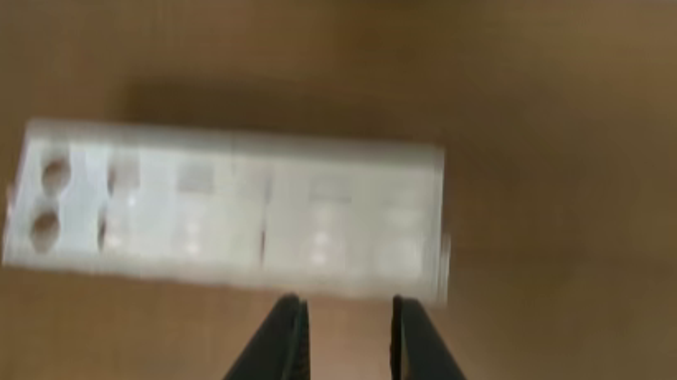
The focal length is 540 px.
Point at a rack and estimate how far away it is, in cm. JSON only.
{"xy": [228, 212], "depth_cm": 22.4}
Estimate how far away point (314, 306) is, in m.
0.298
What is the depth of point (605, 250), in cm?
29.5
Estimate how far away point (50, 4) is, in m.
0.342
